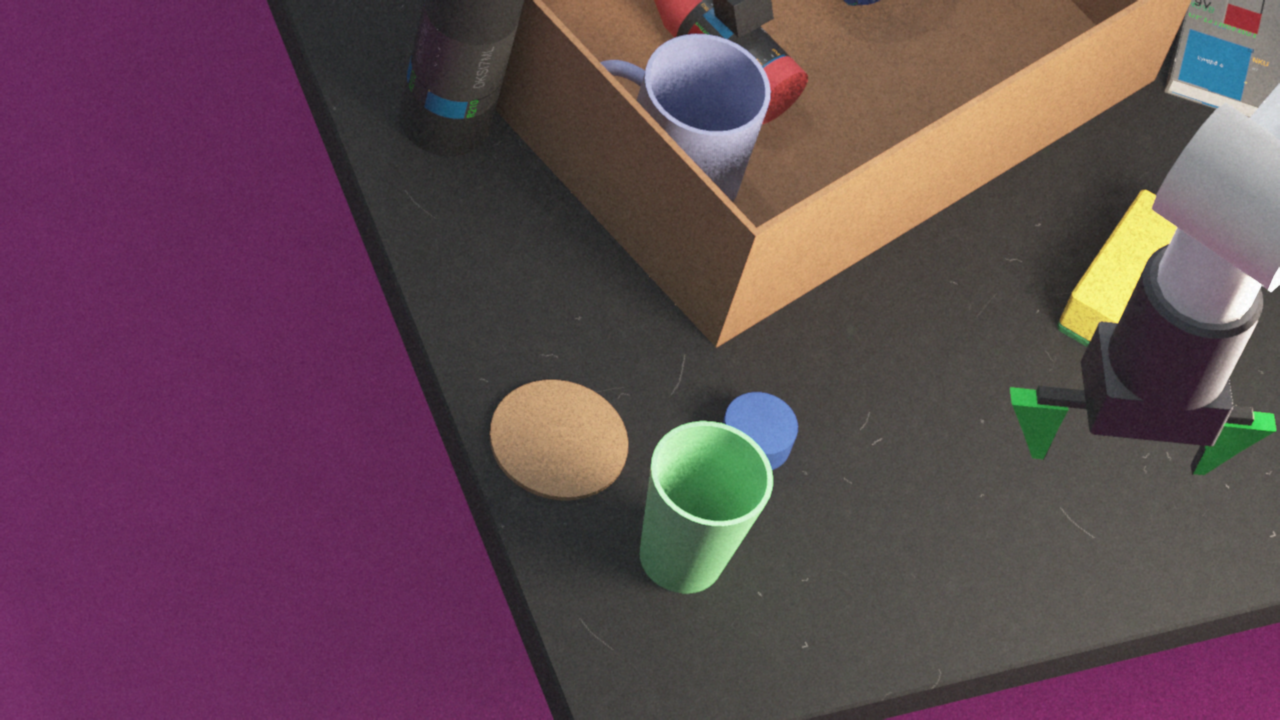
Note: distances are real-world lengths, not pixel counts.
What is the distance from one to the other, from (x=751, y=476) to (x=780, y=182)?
0.953ft

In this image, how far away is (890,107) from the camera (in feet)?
9.296

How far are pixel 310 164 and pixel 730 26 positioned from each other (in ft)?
2.698

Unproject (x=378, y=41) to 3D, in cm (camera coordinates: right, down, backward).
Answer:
(-17.0, -20.7, -278.7)

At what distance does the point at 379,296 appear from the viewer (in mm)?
3465

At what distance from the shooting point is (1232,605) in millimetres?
2663

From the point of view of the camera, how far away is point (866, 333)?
272.8cm

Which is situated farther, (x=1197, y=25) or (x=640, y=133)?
(x=1197, y=25)

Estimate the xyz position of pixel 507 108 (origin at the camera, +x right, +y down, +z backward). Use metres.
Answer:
(-0.085, -0.162, -2.761)

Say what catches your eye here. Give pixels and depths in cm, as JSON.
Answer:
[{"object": "cylinder", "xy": [764, 424], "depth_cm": 264.8}]

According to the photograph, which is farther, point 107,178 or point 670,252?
point 107,178

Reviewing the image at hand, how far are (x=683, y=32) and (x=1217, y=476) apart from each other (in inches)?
17.74

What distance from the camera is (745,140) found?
269.1 centimetres

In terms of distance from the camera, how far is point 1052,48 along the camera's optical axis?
288.9cm

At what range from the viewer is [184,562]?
329.0 cm

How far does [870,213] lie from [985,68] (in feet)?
0.678

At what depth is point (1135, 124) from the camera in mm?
2869

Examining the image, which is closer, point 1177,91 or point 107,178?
point 1177,91
